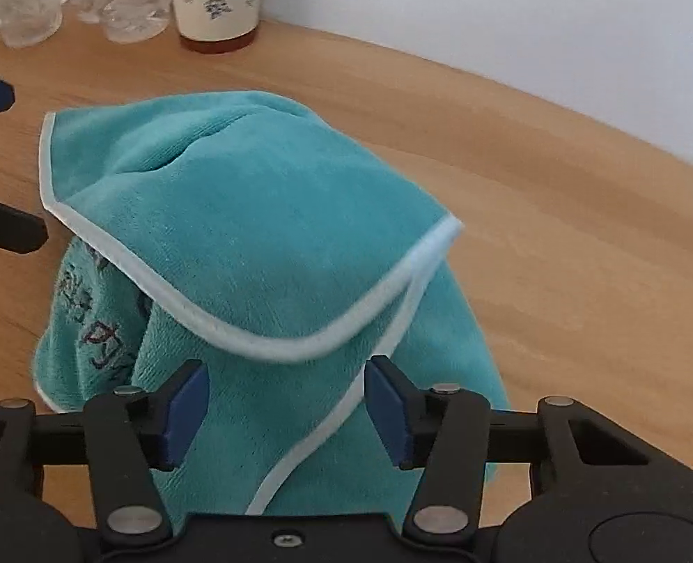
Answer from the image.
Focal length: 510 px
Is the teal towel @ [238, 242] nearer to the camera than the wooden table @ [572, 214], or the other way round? the teal towel
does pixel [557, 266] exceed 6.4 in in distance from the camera yes
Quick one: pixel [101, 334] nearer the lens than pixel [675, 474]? no
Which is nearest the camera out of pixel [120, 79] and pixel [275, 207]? pixel [275, 207]
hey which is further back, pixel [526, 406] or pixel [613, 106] pixel [613, 106]
